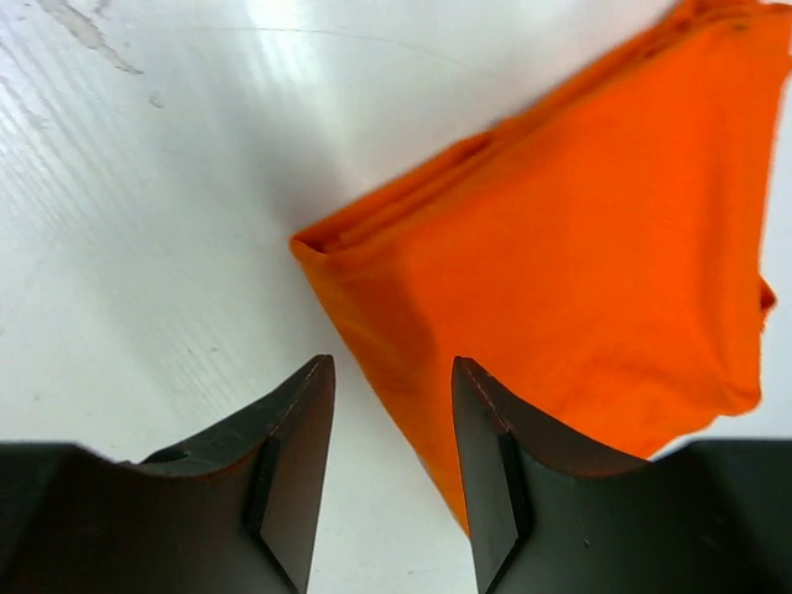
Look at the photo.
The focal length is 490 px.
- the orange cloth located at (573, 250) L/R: right
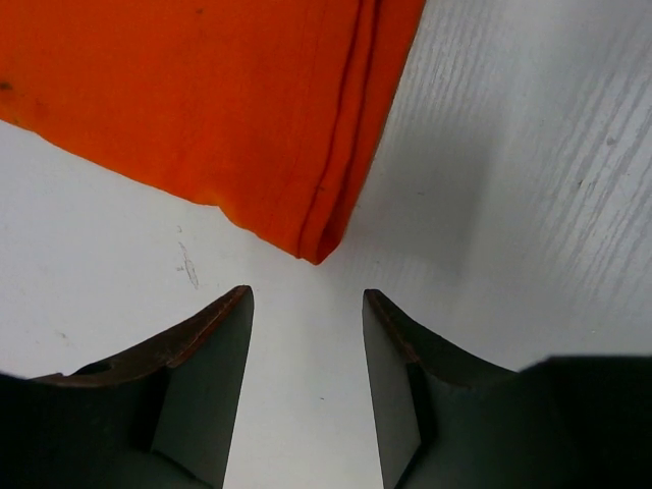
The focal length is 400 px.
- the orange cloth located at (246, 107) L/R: left
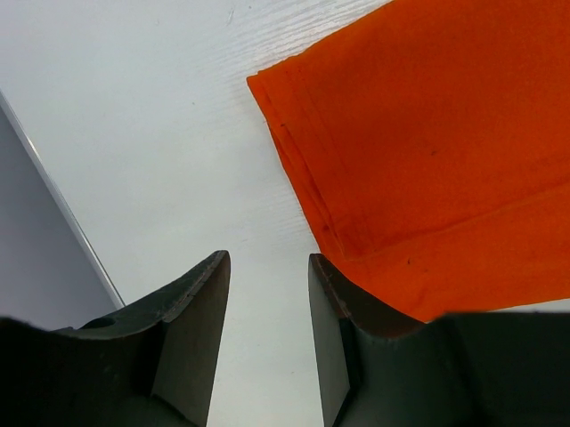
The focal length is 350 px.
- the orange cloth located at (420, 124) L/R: right
